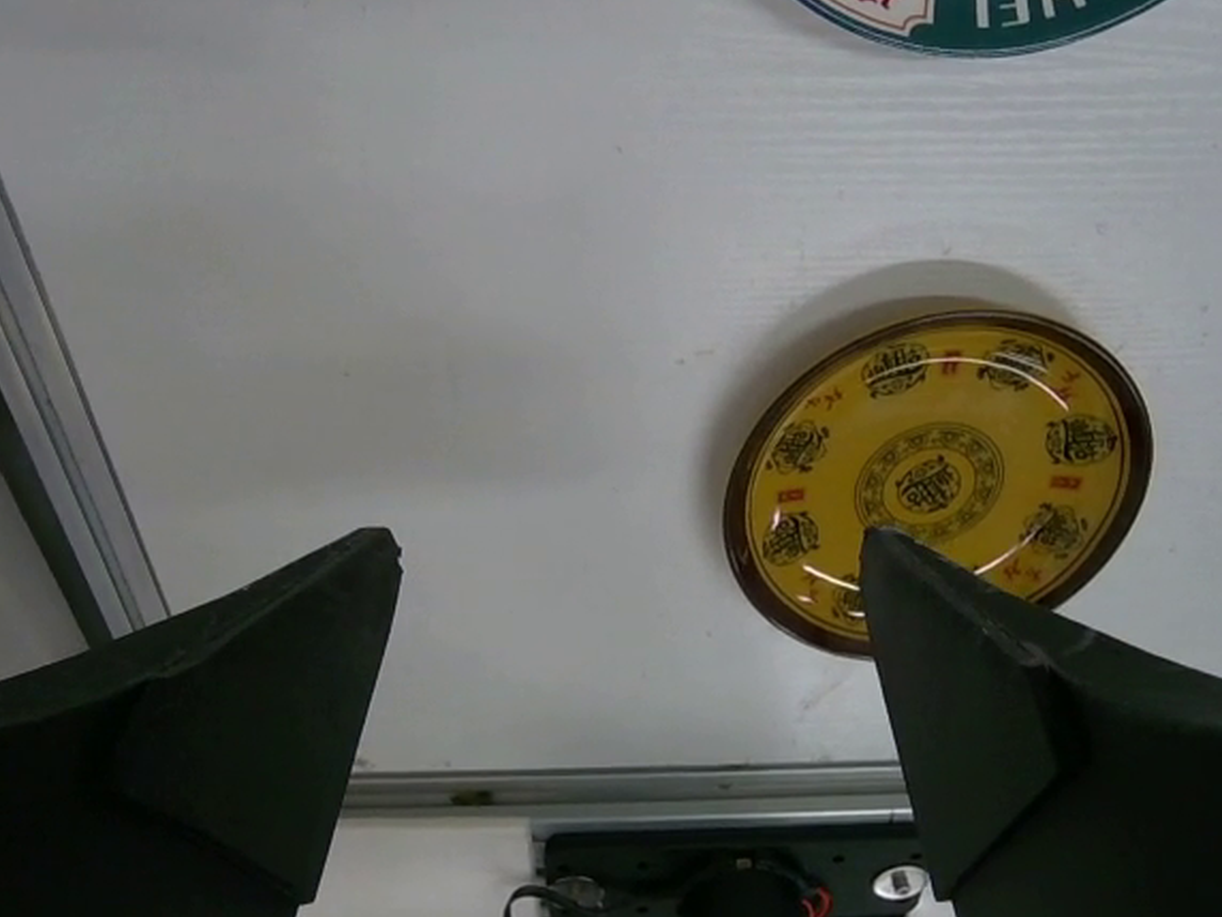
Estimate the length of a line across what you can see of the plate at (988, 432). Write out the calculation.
True span: about 14.8 cm
Edge pixels: (724, 531), (1147, 419)
Span in the image = sqrt((1147 - 724)^2 + (531 - 419)^2) = 438 px
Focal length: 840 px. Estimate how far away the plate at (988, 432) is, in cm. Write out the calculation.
Distance from the camera = focal length * true span / span in the image = 840 * 14.8 / 438 = 28.4 cm
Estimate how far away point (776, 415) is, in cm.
27.4
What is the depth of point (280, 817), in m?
0.10
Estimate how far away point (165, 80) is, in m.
0.23
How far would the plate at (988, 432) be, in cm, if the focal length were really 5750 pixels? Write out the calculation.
Distance from the camera = focal length * true span / span in the image = 5750 * 14.8 / 438 = 194.3 cm
